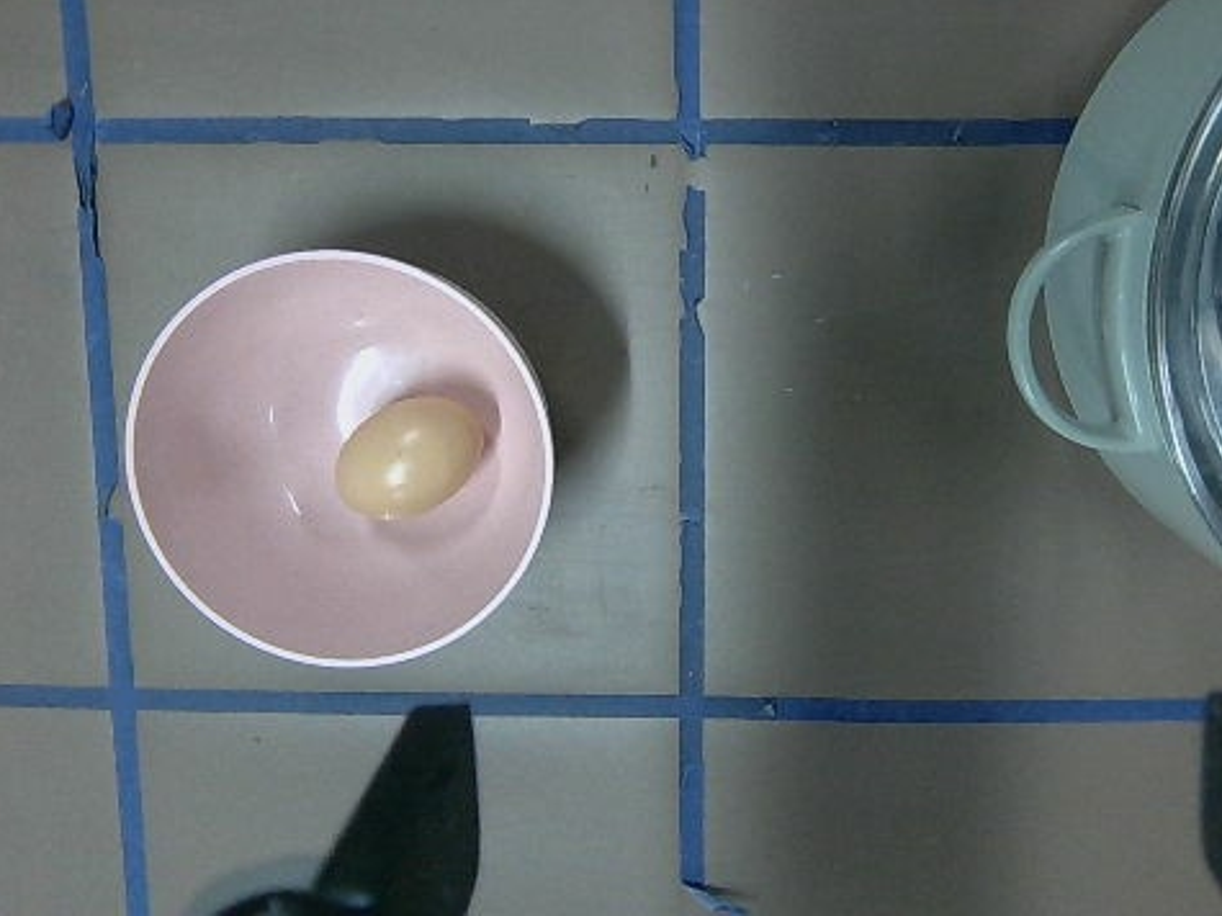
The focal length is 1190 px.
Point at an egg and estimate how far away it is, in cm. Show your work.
Pixel: (407, 459)
Endpoints: (344, 501), (472, 416)
Size in the image = √((472 - 344)² + (501 - 416)²) = 154 px
Physical size ≈ 5.7 cm
Depth = focal length × physical size / size in the image = 1190 × 5.7 / 154 = 44.0 cm
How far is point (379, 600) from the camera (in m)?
0.453
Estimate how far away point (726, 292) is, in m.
0.475
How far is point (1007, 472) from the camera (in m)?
0.483
